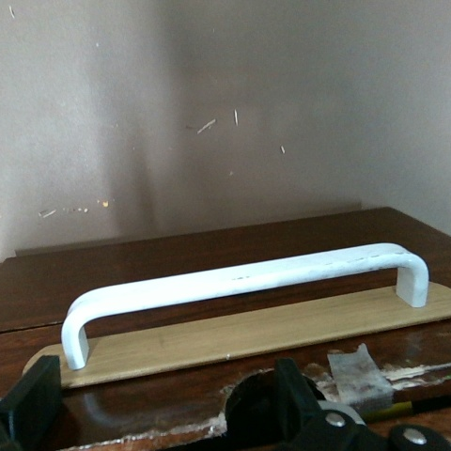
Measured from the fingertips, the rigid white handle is 0.039 m away.
